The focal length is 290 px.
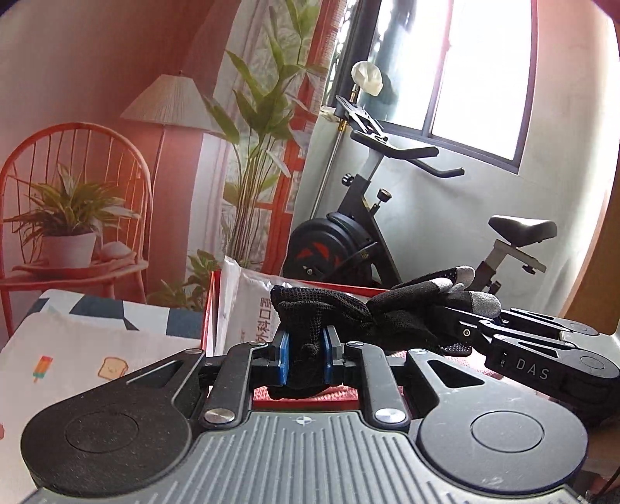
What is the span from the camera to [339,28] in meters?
0.748

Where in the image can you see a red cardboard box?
[211,310]

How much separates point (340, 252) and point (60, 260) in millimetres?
992

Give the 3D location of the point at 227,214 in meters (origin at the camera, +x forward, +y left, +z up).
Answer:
(0.809, 0.224, 0.136)

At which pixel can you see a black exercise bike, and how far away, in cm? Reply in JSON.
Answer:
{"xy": [349, 237], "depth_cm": 115.3}

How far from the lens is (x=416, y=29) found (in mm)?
1200

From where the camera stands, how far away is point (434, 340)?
0.176 m

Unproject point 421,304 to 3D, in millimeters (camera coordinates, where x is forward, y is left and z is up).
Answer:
(188, -80, -29)

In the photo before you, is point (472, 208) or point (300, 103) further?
point (472, 208)

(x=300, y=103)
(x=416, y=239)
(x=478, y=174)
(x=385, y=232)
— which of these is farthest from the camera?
(x=385, y=232)

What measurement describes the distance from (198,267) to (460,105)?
54.67 inches

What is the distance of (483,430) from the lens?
48mm

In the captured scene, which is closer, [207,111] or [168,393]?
[168,393]

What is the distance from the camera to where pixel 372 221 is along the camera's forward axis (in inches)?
42.94

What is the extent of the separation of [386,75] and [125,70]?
143.7 cm

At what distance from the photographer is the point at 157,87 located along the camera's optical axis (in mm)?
502

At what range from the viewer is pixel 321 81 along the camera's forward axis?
0.814 m

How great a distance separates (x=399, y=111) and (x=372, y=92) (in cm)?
18.2

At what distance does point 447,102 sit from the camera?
3.869 feet
